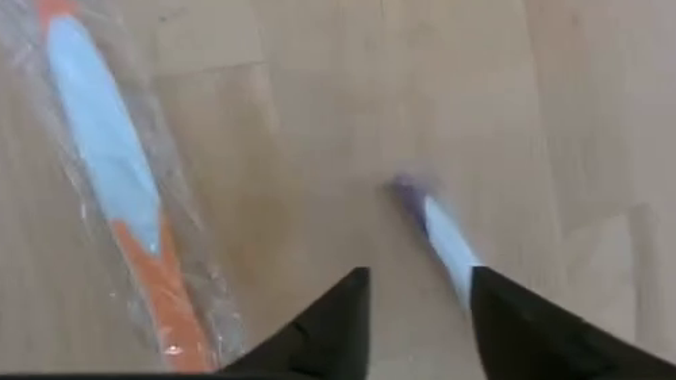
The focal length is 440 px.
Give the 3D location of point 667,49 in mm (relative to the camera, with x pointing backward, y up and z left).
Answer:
(-174, 59, -139)

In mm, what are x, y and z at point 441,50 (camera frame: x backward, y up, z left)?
(-147, 47, -35)

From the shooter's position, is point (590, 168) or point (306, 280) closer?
point (306, 280)

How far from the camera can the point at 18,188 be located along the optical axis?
4.61 inches

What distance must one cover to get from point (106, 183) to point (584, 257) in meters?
0.167

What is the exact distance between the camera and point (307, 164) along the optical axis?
13.6 centimetres

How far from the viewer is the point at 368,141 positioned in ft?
0.463

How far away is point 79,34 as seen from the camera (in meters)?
0.120

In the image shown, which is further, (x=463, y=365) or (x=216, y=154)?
(x=463, y=365)

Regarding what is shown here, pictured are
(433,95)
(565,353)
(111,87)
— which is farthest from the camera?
(433,95)

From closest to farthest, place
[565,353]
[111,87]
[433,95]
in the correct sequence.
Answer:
[565,353], [111,87], [433,95]

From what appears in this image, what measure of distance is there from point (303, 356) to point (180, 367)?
80mm

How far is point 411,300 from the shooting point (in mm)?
145

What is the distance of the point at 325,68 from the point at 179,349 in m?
0.093

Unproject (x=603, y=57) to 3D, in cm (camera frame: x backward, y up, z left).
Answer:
(-16.5, 5.2, -10.5)

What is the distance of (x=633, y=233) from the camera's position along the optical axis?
170 millimetres

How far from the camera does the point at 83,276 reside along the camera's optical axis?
12.0 cm

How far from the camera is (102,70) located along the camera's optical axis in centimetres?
12.1

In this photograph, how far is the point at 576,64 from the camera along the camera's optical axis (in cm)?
16.2

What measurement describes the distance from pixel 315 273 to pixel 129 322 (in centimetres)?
5.3

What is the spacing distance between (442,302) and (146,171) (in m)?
0.101

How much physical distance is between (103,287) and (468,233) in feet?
0.371

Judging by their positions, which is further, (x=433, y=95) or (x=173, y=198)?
(x=433, y=95)
